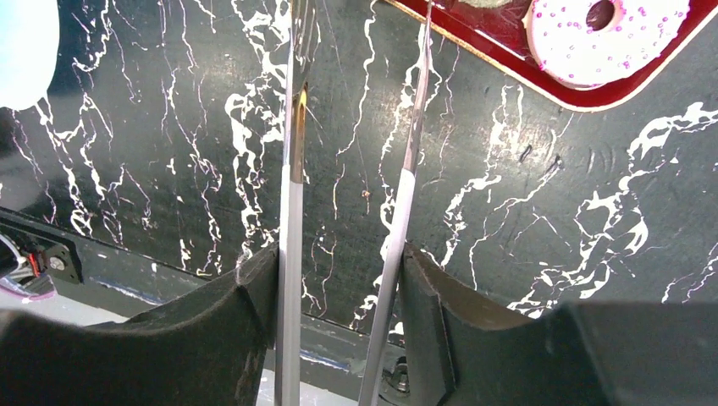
Of the gripper's left or right sides in the wrist camera view, which one has the white donut?
right

If I pad the canvas so the white donut ends up centred, which side needs no padding, right or left?
left

Which vertical edge of the frame is the closest one to the dark-red tray at column 487, row 30, left or right?
right

Want the dark-red tray at column 487, row 30 farther from the image centre? Push it from which side, left or right?
left

